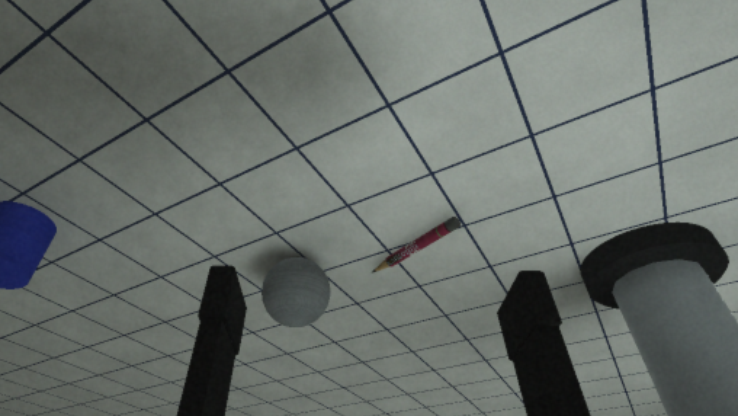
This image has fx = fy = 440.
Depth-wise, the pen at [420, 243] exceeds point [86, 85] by 104 millimetres.
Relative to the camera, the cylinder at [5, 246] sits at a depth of 261 millimetres.
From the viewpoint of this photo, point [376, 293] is 383 millimetres away.
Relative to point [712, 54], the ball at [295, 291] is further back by 83 millimetres.
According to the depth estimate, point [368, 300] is 393 millimetres from the camera.
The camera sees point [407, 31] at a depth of 202 millimetres.
